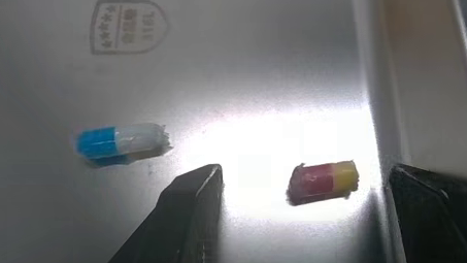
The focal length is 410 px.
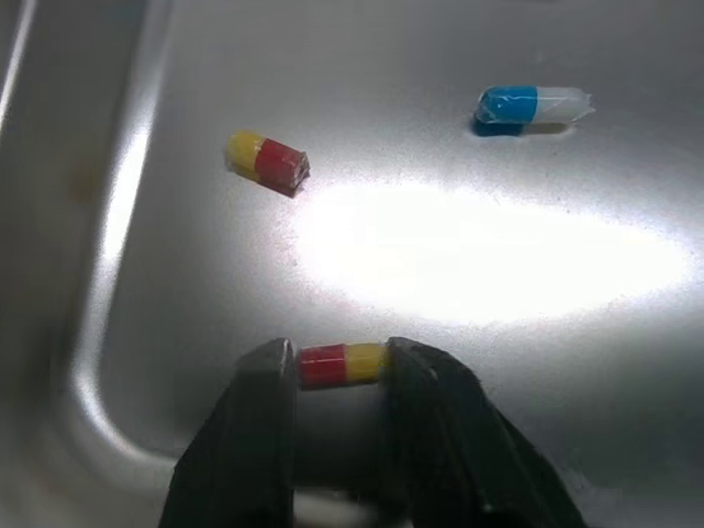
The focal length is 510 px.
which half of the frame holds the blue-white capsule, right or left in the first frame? left
